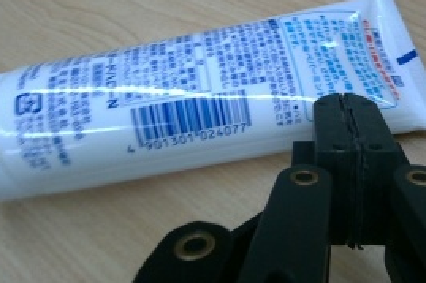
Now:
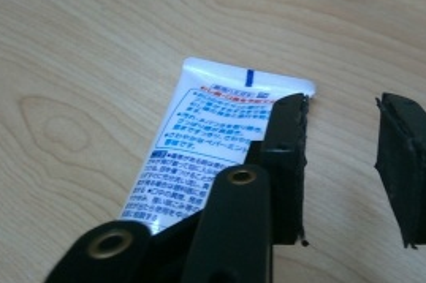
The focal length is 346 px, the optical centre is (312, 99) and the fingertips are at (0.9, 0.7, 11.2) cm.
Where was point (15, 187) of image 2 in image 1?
[19, 25]
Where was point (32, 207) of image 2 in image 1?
[36, 41]
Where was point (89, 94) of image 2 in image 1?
out of view
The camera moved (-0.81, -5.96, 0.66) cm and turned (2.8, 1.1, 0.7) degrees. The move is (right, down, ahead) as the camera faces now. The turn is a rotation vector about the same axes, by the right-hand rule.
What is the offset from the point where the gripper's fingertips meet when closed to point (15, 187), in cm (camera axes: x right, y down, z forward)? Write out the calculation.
Same point in image 1: (19, 25)
Lens distortion: small
Without the rotation = (19, 25) rotated by (-2.8, -1.1, -0.7) degrees = (9, 45)
Shift in y = 45 - 187 = -142 px
Pixels from centre = 45 - 99 = -54 px
Depth = (focal length · move down - pixels from centre · move ahead) / shift = (346 · (-5.96) - (-54) · 0.66) / (-142) = (-2062.16 - (-35.64)) / (-142) = -2026.52 / (-142) = 14.3 cm
Right of the camera ≈ -12.5 cm
Down from the camera ≈ 3.7 cm
From the fingertips = (right, down, depth) - fingertips = (-12.5, 3.7, 14.3) - (0.9, 0.7, 11.2) = (-13.4, 3.0, 3.1) cm
Between the fingers? no
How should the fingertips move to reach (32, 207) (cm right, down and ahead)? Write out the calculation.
Same point in image 1: (36, 41)
Lens distortion: small
Without the rotation = (36, 41) rotated by (-2.8, -1.1, -0.7) degrees = (26, 61)
Shift in y = 61 - 207 = -146 px
Pixels from centre = 61 - 99 = -38 px
Depth = (focal length · move down - pixels from centre · move ahead) / shift = (346 · (-5.96) - (-38) · 0.66) / (-146) = (-2062.16 - (-25.08)) / (-146) = -2037.08 / (-146) = 14.0 cm
Right of the camera ≈ -11.5 cm
Down from the camera ≈ 4.4 cm
From the fingertips = (right, down, depth) - fingertips = (-11.5, 4.4, 14.0) - (0.9, 0.7, 11.2) = (-12.4, 3.7, 2.8) cm
Between the fingers? no
